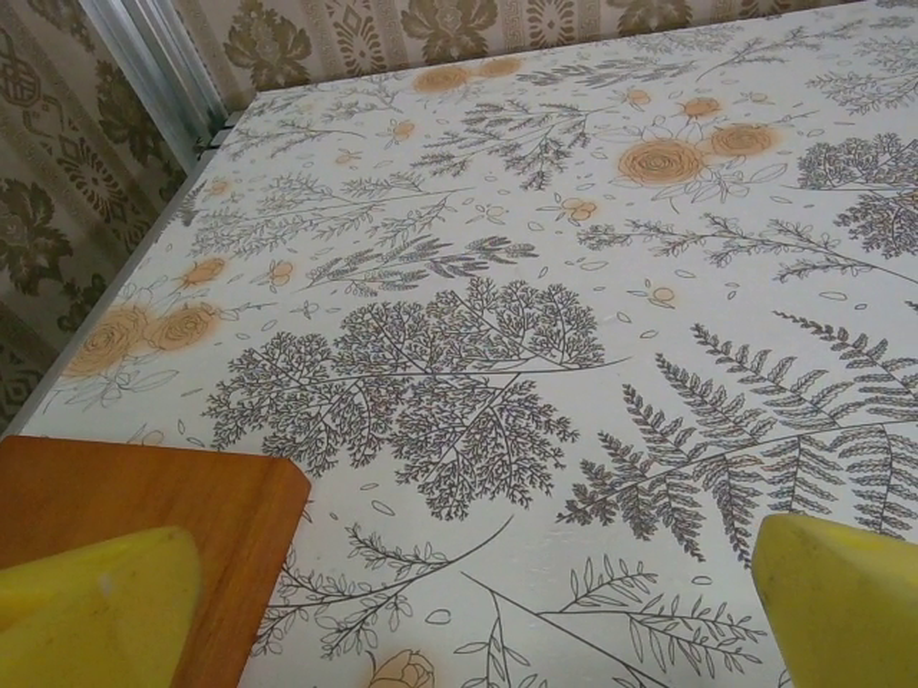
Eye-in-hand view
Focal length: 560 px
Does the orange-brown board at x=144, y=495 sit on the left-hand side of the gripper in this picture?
Yes.
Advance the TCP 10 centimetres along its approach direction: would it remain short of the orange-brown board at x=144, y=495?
No.
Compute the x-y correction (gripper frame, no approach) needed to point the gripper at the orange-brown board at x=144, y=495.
10.5 centimetres to the left, 5.0 centimetres down.
